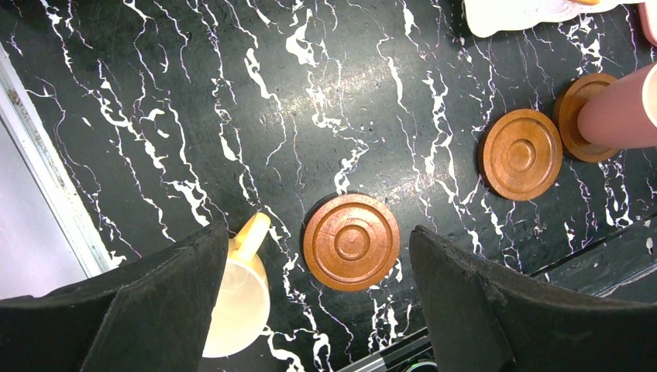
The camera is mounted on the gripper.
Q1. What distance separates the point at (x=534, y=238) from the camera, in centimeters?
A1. 42.4 cm.

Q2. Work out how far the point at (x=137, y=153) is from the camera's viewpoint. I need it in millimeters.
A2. 330 mm.

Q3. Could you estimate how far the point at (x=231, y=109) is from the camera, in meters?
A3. 0.342 m.

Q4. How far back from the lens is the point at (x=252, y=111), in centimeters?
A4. 34.6 cm.

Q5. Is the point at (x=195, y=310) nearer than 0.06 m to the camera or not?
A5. No.

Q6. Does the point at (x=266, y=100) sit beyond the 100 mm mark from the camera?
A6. Yes.

